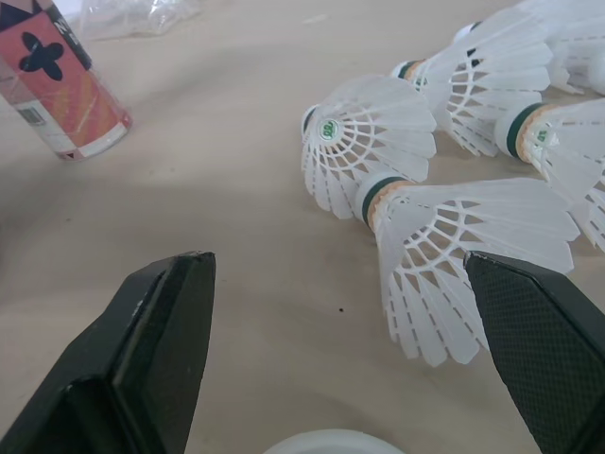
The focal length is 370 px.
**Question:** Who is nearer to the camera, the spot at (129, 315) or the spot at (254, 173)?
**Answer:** spot at (129, 315)

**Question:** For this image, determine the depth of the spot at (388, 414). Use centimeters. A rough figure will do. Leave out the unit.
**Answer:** 11

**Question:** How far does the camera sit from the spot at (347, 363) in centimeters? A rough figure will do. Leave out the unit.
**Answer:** 12

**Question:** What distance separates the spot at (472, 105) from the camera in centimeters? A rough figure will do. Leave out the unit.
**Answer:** 18

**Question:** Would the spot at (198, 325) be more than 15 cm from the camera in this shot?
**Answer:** no

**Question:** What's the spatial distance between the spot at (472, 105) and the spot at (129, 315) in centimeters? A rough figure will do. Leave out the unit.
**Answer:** 18

